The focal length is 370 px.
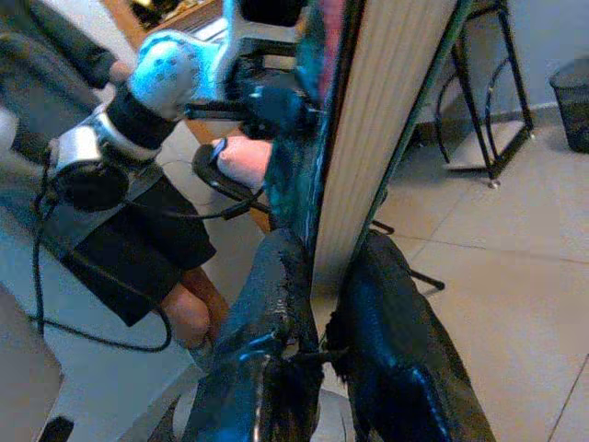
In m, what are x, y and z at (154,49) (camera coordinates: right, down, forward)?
(-0.109, -0.132, 0.289)

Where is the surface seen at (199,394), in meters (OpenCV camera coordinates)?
(-0.015, 0.029, 0.060)

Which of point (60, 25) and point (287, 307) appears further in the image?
point (60, 25)

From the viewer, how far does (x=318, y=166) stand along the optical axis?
0.06 m

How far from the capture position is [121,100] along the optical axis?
31.7 centimetres

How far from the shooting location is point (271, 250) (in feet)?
0.26

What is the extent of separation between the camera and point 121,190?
35.0 centimetres

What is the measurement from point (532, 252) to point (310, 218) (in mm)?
1081

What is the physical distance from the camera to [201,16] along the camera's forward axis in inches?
35.82

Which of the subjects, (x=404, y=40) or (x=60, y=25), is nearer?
(x=404, y=40)

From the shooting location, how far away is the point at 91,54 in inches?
36.33

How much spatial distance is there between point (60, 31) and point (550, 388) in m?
1.39

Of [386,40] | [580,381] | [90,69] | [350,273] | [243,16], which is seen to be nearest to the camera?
[386,40]

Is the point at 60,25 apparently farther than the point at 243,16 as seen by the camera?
Yes

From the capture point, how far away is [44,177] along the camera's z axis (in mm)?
336

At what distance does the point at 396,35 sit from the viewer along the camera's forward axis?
0.171ft

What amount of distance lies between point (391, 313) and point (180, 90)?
0.29 metres

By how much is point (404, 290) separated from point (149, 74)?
0.29 m

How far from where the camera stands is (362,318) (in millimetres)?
68

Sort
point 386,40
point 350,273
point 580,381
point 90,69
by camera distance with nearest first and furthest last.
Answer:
1. point 386,40
2. point 350,273
3. point 580,381
4. point 90,69

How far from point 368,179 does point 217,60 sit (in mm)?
179

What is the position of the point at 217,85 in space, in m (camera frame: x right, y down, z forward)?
(-0.046, -0.080, 0.222)

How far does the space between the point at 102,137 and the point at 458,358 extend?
34.8cm
